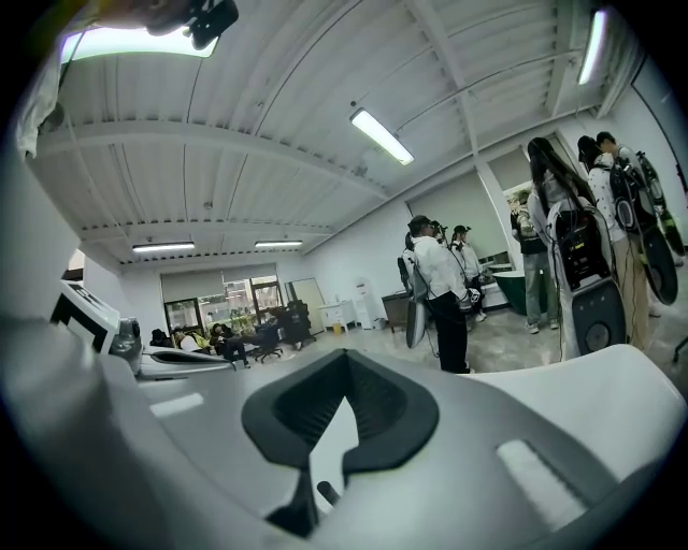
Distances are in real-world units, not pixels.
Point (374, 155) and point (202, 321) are 510 cm apart.
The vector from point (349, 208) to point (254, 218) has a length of 208 cm.
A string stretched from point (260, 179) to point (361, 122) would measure 153 cm.
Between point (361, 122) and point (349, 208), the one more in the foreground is point (361, 122).
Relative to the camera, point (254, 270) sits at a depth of 437 cm.
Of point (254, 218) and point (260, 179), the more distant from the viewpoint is point (254, 218).
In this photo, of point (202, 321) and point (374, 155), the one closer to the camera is point (374, 155).
